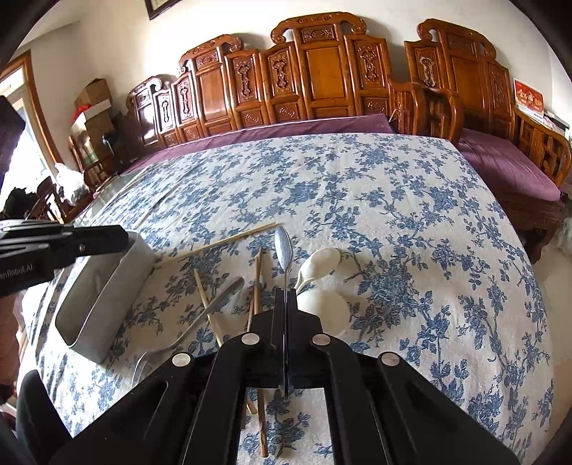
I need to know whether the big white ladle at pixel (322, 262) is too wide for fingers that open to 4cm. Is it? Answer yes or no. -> No.
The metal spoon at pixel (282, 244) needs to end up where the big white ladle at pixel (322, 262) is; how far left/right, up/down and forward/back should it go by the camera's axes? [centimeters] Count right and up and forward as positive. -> [4, -2, 6]
